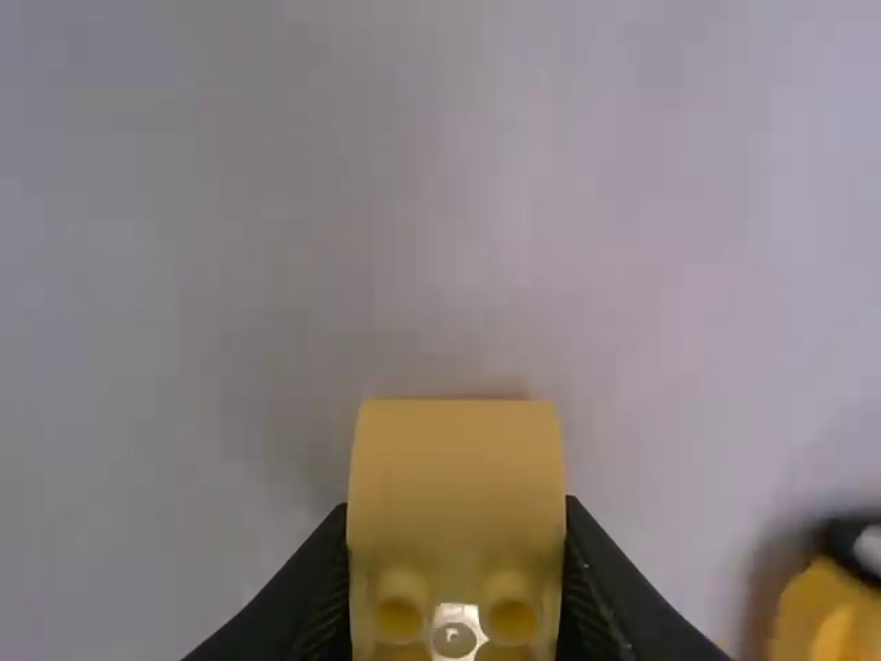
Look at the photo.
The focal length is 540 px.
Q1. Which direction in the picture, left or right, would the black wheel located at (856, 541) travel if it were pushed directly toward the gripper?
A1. left

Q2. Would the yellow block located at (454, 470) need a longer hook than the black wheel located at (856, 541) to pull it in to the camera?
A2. no

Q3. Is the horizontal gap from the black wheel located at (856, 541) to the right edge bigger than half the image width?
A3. no

